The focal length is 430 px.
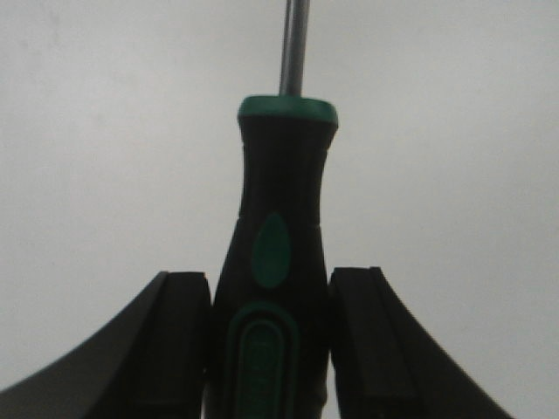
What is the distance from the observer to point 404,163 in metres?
0.337

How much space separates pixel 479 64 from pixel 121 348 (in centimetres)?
37.7

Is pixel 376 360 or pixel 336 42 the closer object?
pixel 376 360

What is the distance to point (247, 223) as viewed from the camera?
0.337 ft

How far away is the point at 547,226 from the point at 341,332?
314 mm

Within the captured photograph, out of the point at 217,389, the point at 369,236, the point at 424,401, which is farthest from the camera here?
the point at 369,236

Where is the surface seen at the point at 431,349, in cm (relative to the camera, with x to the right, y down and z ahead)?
(3.0, 2.9, 8.1)

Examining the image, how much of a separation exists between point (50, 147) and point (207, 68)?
129mm

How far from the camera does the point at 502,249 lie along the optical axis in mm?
328

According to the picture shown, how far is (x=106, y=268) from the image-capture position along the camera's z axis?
294mm

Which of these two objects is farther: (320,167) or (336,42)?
(336,42)

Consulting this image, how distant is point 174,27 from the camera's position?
0.342 meters

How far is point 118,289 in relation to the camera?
29.1cm

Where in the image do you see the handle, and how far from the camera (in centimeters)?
(279, 219), 10.1 centimeters

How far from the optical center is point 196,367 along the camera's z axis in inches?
3.41

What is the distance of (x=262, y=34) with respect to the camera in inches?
13.79

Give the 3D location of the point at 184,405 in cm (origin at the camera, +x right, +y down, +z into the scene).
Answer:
(-1.4, 3.6, 7.2)

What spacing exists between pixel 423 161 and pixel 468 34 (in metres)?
0.126
